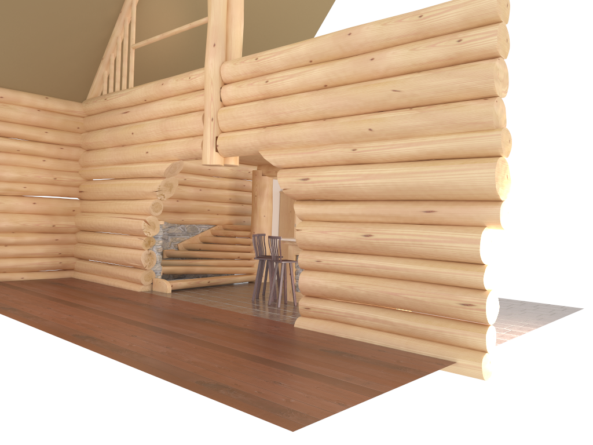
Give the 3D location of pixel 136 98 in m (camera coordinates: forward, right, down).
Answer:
(11.31, -3.51, -2.72)

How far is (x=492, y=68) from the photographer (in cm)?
603

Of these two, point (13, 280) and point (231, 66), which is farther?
point (13, 280)

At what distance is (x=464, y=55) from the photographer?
6.37 m

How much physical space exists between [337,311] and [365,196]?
170cm

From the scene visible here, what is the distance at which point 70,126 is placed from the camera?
41.6 feet

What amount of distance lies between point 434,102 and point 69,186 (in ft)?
31.9

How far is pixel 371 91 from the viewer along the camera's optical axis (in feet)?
23.4

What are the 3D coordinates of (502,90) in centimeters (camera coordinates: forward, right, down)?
(624, 251, -161)

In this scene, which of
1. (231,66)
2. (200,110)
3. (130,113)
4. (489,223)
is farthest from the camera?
(130,113)

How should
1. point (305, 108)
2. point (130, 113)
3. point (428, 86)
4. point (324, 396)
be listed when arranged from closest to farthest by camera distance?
point (324, 396) → point (428, 86) → point (305, 108) → point (130, 113)

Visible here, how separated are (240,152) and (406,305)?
410 centimetres

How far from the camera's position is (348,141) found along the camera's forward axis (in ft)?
24.5

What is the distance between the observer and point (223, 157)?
9.58 meters

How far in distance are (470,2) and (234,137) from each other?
441 cm

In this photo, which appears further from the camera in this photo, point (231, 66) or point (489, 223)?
point (231, 66)

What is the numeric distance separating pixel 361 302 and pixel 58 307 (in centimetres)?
517

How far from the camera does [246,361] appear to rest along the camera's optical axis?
5857mm

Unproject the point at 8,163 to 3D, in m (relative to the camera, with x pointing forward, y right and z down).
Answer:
(11.75, -6.58, -1.36)

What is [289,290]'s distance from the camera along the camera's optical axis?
10.3 meters

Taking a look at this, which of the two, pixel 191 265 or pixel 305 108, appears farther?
pixel 191 265

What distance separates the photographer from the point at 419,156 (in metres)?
6.70

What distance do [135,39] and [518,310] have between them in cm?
1072
